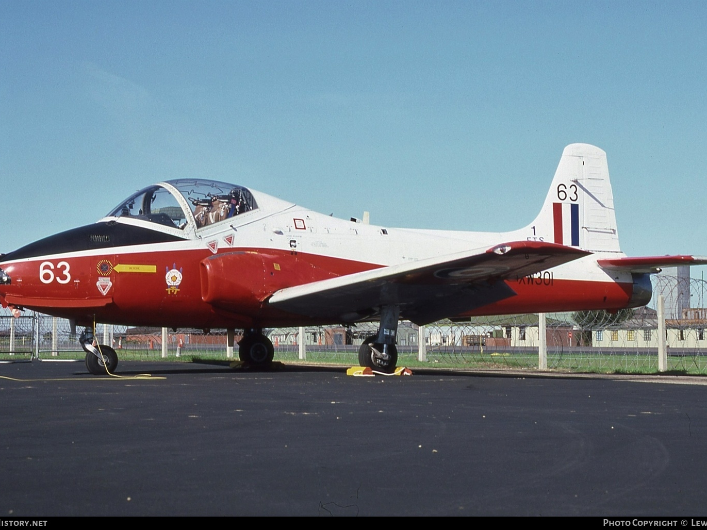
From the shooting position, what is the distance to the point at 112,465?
184 inches

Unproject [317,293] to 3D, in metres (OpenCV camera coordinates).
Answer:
(-0.66, 0.53, 14.33)

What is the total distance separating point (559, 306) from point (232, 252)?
7898 mm

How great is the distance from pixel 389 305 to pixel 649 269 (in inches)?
267

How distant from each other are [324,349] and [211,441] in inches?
1621

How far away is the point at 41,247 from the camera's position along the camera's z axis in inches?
528

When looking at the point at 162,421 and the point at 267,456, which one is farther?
the point at 162,421

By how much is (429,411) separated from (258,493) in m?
4.17

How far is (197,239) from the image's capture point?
48.2ft

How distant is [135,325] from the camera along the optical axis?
14.8 meters

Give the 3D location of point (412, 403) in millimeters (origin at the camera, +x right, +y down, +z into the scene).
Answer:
(670, 1578, 8758)

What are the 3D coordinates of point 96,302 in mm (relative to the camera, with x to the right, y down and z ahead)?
(-4546, 670, 13651)

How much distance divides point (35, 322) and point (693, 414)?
71.5ft

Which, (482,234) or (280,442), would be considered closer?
(280,442)

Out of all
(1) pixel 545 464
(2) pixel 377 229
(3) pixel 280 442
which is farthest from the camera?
(2) pixel 377 229

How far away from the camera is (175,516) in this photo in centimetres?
352

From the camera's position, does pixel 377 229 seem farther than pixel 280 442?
Yes

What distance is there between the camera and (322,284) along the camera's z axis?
14.4 m

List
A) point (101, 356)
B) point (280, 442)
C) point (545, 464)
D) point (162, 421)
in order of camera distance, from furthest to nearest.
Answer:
point (101, 356), point (162, 421), point (280, 442), point (545, 464)

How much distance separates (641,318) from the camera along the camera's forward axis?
19457mm

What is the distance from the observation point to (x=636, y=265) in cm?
1775

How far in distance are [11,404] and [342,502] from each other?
5.69 m

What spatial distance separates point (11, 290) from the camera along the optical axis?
13.0m
